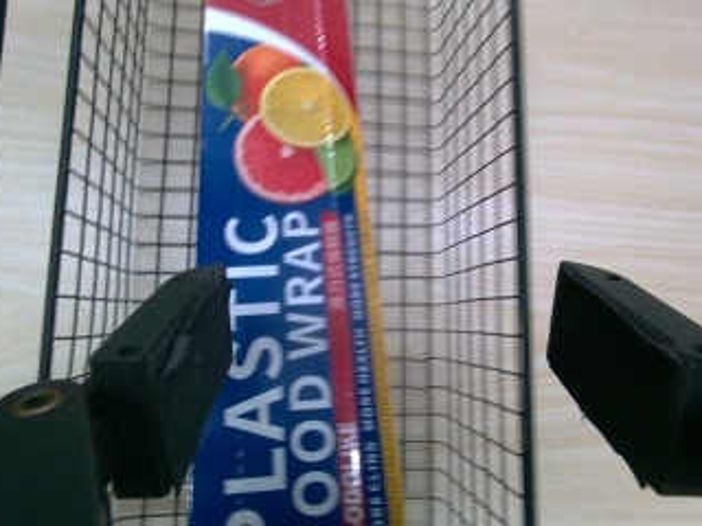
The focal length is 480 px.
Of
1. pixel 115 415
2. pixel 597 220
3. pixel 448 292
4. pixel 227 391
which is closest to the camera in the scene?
pixel 115 415

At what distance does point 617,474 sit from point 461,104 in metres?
0.209

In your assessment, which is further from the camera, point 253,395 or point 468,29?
point 468,29

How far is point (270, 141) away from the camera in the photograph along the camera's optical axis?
0.466 feet

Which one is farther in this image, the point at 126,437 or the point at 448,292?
the point at 448,292

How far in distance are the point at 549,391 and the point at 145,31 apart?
0.264 m

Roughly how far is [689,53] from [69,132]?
0.332 metres

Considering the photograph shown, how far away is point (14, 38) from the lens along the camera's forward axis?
21.2 centimetres

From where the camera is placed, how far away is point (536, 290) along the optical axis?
24.7 cm

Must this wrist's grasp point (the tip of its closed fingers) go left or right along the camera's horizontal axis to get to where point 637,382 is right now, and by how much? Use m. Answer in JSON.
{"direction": "right", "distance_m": 0.037}

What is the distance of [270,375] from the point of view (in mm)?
117

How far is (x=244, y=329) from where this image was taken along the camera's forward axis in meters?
0.120

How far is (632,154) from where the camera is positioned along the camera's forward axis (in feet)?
0.882

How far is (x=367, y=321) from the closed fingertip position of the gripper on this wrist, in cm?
1.4

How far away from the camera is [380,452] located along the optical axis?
0.114 meters

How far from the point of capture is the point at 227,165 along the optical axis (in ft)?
0.450

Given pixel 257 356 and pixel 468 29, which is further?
pixel 468 29

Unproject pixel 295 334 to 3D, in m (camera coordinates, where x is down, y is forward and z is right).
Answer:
(0.018, 0.121, -0.014)

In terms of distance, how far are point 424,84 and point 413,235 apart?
8.0 cm

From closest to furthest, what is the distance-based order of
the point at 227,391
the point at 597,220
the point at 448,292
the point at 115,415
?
the point at 115,415 → the point at 227,391 → the point at 448,292 → the point at 597,220

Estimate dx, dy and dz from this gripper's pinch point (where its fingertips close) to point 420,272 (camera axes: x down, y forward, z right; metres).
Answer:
(-0.003, 0.122, 0.026)

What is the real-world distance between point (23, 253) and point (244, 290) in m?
0.141

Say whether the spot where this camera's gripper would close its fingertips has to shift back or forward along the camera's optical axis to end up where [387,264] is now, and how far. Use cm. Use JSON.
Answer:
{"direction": "forward", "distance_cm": 11.9}

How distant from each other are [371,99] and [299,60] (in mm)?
93

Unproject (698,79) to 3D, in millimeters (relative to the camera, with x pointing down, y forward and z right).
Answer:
(-109, 283, 207)

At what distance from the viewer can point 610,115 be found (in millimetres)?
269

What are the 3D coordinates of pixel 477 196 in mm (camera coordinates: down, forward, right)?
(-35, 248, 65)
